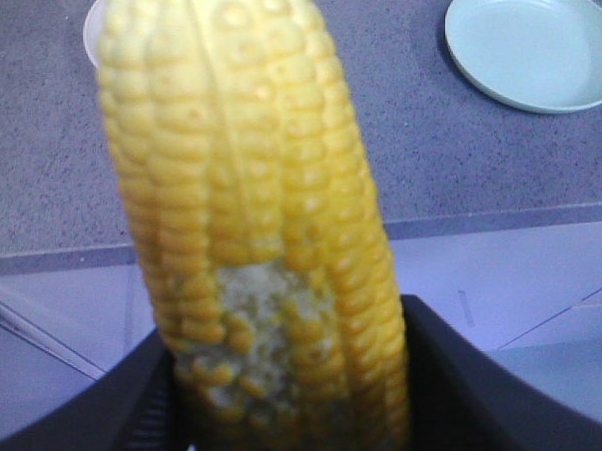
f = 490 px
Q: How far is the surface at (580,64) from where the picture was taken in millimetres?
A: 557 mm
Q: Identify whichever of the surface at (174,128) and the surface at (394,279) lies farther from the camera.
A: The surface at (394,279)
Q: Is the distance from the camera to the surface at (251,225) greater than the distance to the surface at (570,114)?
A: No
Q: How far off is the surface at (245,37) from whoever took this picture in millimetres?
A: 75 mm
Q: Give the depth of the surface at (313,30) relative to the camera. (in millimetres)
A: 81 mm
Q: how far away is the surface at (580,64) from the surface at (245,37)
(in millimetres)
A: 601 mm
